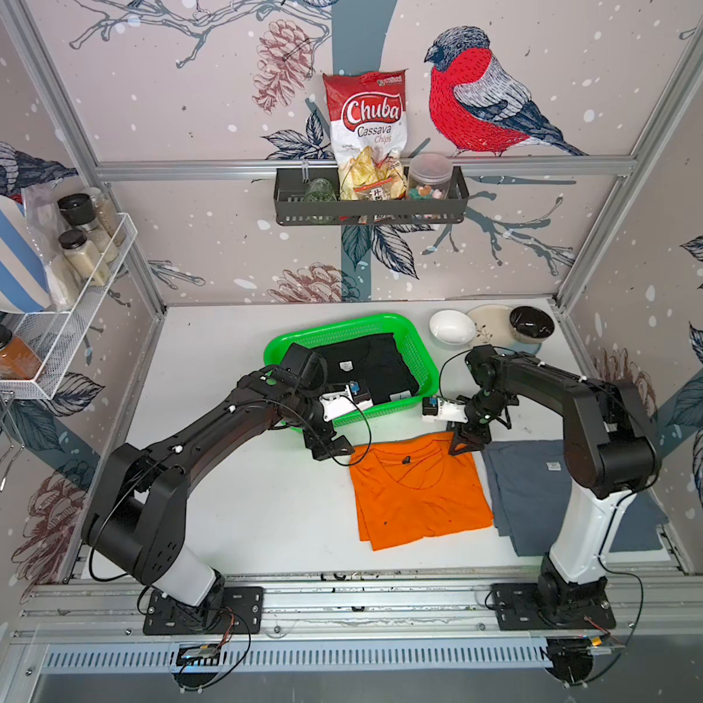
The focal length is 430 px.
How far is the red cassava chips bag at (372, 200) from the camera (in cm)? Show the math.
Edges: (339, 200), (405, 200)
Real size ≈ 14.5 cm
Apparent size = 405 - 339 = 66 px
Distance from the camera = focal length * real size / apparent size = 430 * 14.5 / 66 = 94.5 cm
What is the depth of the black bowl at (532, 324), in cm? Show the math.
Edges: (508, 324), (555, 324)
Real size ≈ 12.2 cm
Apparent size = 555 - 508 = 47 px
Distance from the camera = focal length * real size / apparent size = 430 * 12.2 / 47 = 111.6 cm
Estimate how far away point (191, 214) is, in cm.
106.7
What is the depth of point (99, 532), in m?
0.452
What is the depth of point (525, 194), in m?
1.053
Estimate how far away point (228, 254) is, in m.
1.170
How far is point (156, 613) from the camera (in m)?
0.739
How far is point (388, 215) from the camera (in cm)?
89.0
